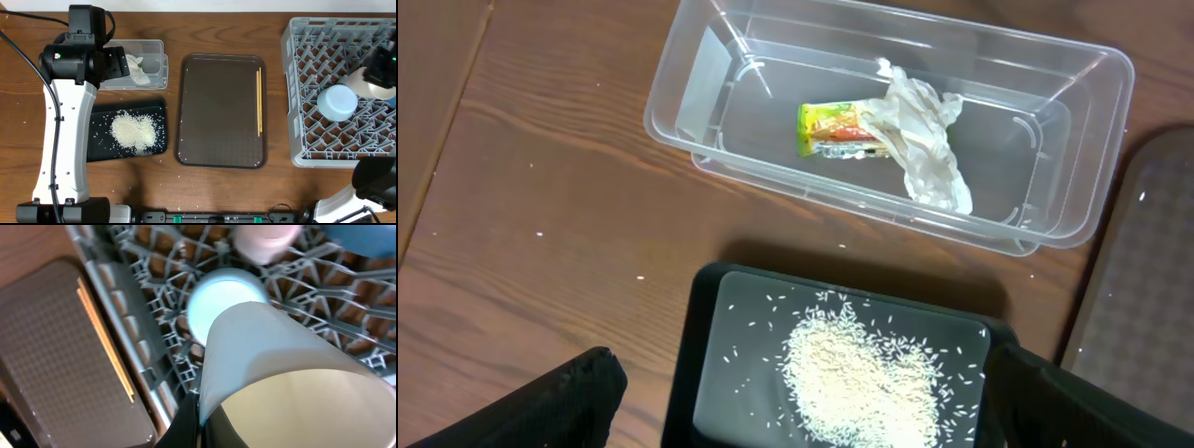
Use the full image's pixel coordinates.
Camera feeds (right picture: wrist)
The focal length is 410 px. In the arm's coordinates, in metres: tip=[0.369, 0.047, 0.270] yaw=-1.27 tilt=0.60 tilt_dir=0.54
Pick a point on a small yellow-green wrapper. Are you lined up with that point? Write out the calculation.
Small yellow-green wrapper: pixel (832, 130)
Spot straight below the gripper: (844, 299)
Offset right in the image ≈ -0.010 m
Offset up in the image ≈ 0.148 m
Image right, in the arm's axes = (cos(yaw), sin(yaw)) = (cos(-1.27), sin(-1.27)) = (0.296, -0.955)
Image up, in the arm's axes = (-sin(yaw), cos(yaw)) = (0.955, 0.296)
Move = offset right × image right + offset up × image up = -0.010 × (0.296, -0.955) + 0.148 × (0.955, 0.296) = (0.138, 0.053) m
New position = tip + move = (0.369, 0.047) + (0.138, 0.053) = (0.507, 0.100) m
Length of the move = √(0.138² + 0.053²) = 0.148 m
Lined up (within 0.02 m)? 0.148 ≥ 0.02, so no
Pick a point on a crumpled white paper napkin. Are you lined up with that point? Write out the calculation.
Crumpled white paper napkin: pixel (926, 142)
Spot straight below the gripper: (844, 299)
Offset right in the image ≈ 0.066 m
Offset up in the image ≈ 0.126 m
Image right, in the arm's axes = (cos(yaw), sin(yaw)) = (cos(-1.27), sin(-1.27)) = (0.296, -0.955)
Image up, in the arm's axes = (-sin(yaw), cos(yaw)) = (0.955, 0.296)
Move = offset right × image right + offset up × image up = 0.066 × (0.296, -0.955) + 0.126 × (0.955, 0.296) = (0.140, -0.026) m
New position = tip + move = (0.369, 0.047) + (0.140, -0.026) = (0.509, 0.021) m
Length of the move = √(0.140² + (-0.026)²) = 0.142 m
Lined up (within 0.02 m)? 0.142 ≥ 0.02, so no
